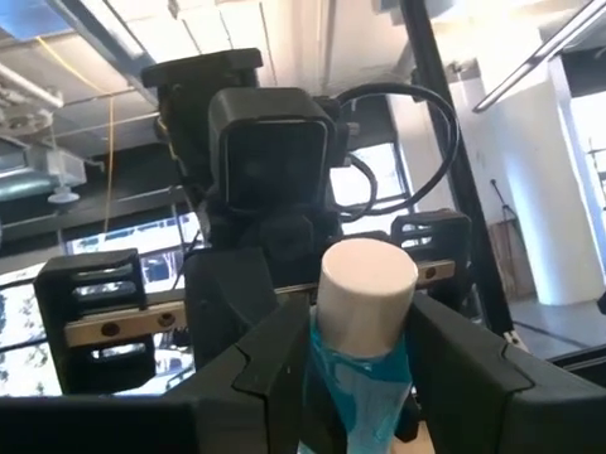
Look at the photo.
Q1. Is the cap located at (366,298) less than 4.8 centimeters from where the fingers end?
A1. Yes

